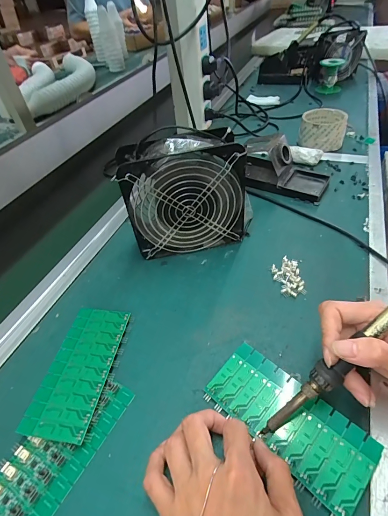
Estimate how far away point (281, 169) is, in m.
0.470
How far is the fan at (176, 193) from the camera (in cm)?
38.8
